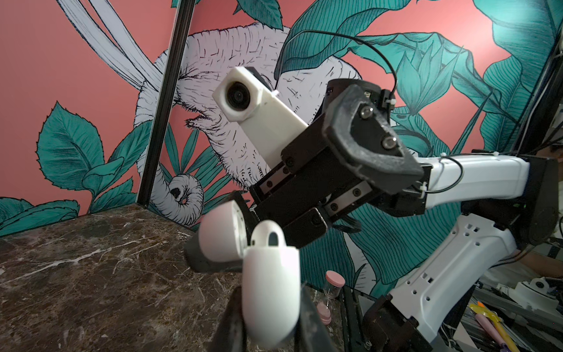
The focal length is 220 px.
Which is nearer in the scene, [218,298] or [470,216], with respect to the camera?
[470,216]

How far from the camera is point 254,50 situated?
0.69 meters

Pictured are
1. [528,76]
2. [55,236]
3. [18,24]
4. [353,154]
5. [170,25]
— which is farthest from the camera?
[170,25]

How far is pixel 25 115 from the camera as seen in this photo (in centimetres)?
42.4

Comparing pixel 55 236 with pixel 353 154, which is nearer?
pixel 353 154

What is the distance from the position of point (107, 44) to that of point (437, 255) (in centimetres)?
83.6

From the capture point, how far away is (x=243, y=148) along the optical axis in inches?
28.30

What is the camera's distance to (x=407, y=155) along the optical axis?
0.13 m

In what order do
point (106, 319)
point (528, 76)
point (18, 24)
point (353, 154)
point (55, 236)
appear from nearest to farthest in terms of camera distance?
1. point (353, 154)
2. point (106, 319)
3. point (18, 24)
4. point (55, 236)
5. point (528, 76)

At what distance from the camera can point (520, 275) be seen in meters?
1.02

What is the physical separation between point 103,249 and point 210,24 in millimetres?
688

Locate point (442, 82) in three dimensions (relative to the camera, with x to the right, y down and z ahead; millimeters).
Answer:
(423, -231, 603)

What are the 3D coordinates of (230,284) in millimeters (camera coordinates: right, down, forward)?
(-123, 240, 522)

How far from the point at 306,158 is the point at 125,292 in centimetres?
44.7

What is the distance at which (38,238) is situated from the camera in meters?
0.44

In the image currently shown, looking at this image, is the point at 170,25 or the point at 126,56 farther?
the point at 170,25

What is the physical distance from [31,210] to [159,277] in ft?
1.13

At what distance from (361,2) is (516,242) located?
61.6cm

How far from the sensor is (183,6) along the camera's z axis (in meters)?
0.70

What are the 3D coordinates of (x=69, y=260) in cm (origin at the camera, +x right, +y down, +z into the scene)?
(-42.4, 15.8, 41.8)

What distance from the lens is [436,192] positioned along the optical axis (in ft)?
0.89

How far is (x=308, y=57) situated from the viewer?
65.5cm

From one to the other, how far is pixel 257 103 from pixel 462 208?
1.341ft
